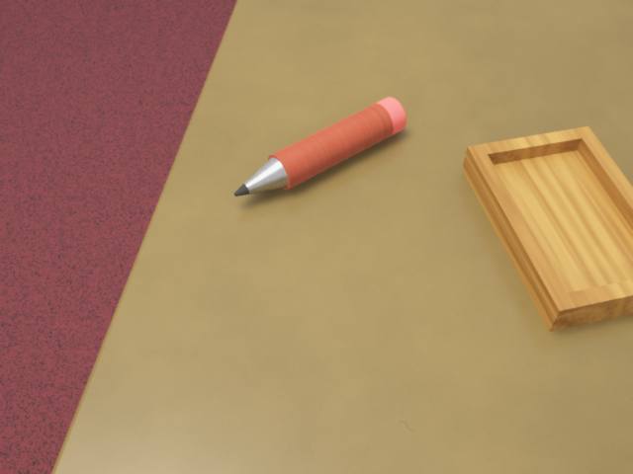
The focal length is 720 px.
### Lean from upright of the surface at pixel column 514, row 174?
~90 deg

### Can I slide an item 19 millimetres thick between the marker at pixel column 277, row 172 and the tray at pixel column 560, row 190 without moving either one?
Yes

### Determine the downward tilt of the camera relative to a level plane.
~50 deg

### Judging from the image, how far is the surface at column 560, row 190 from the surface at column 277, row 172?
~132 millimetres

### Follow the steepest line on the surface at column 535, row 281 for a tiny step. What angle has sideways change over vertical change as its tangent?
~0 deg

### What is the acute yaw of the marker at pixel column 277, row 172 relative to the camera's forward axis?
~52 deg

